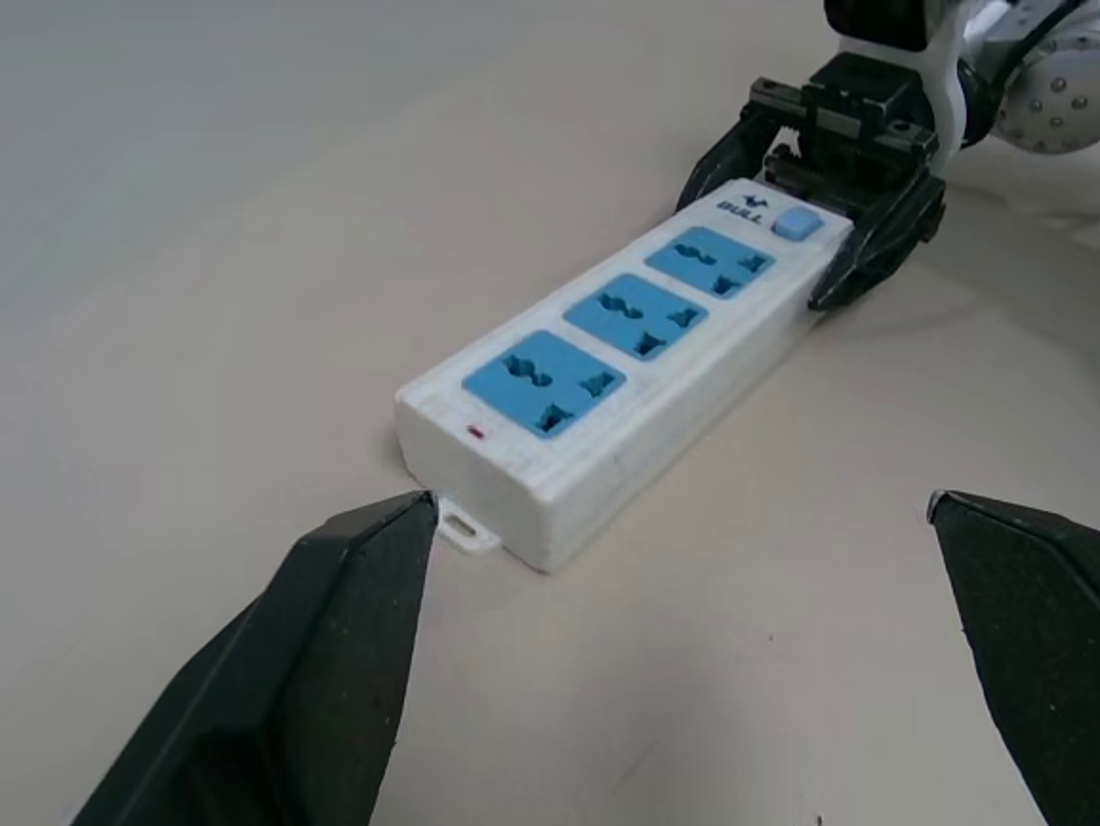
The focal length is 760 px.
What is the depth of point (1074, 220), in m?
0.34
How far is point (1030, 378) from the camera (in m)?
0.26
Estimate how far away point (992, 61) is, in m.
0.32
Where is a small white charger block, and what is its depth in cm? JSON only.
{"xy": [557, 414], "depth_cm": 20.2}
